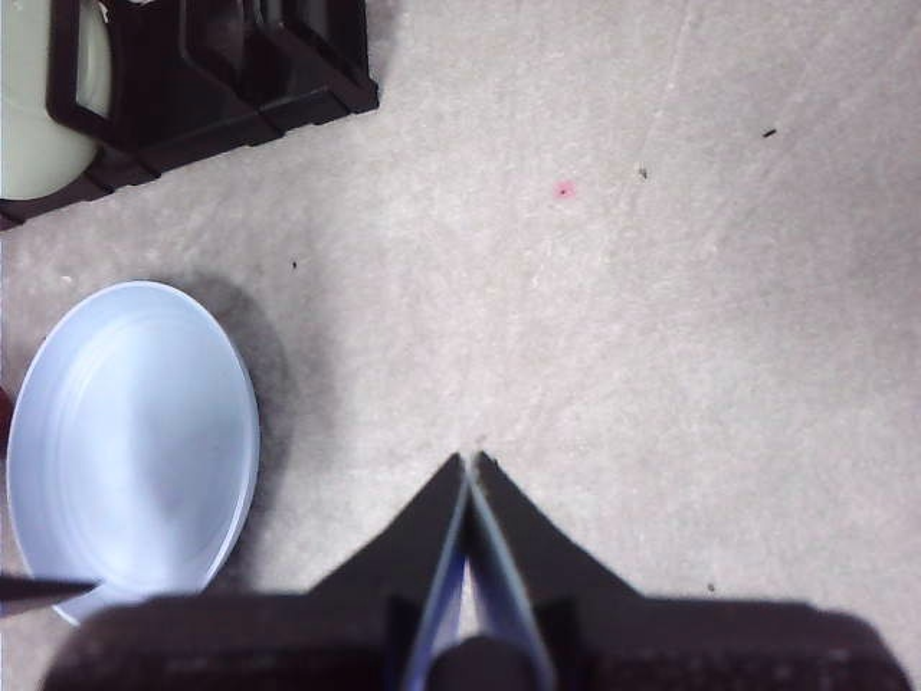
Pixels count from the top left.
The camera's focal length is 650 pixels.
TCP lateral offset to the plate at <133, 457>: Left: 21 cm
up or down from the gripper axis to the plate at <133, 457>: Down
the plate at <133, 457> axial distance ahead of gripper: 24 cm
